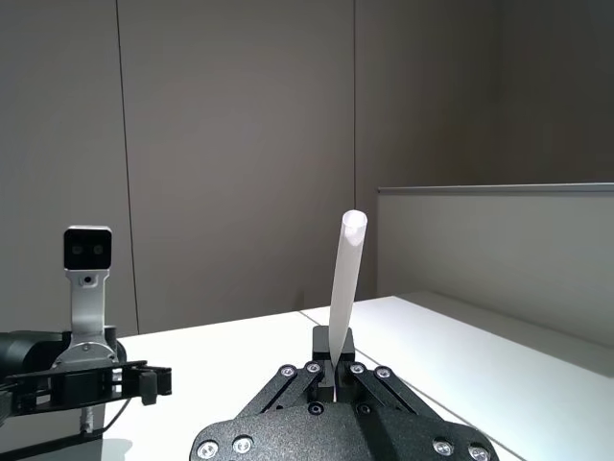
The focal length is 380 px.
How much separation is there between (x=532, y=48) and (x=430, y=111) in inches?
29.04

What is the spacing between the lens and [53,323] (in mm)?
1344

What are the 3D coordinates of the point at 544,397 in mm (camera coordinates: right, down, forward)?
(396, 279, 627)

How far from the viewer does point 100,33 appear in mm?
1374

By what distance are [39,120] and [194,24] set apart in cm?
69.0

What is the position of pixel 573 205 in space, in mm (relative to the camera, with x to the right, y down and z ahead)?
(629, -63, 889)

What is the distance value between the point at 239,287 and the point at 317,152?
734 millimetres

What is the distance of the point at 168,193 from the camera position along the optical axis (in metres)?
1.497

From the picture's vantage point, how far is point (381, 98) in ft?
6.550

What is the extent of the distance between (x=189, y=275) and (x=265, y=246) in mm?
347

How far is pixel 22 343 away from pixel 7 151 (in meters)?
1.177

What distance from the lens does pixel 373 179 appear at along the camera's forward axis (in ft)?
6.524

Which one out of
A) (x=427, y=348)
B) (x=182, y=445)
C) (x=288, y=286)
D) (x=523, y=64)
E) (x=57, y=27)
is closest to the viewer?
(x=182, y=445)

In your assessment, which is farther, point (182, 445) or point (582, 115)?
point (582, 115)

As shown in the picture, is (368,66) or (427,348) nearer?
(427,348)

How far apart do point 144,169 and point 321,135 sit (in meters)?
0.823

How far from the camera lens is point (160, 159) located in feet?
4.858

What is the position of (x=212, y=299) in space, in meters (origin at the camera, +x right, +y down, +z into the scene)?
(-0.404, 0.284, 1.579)

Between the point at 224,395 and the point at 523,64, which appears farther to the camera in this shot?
the point at 523,64

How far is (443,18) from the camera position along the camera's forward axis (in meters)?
2.194

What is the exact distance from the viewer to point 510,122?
7.836 ft

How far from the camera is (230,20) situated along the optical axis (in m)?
1.590

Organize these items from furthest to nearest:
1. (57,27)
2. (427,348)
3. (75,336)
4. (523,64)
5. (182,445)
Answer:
(523,64) → (57,27) → (427,348) → (182,445) → (75,336)
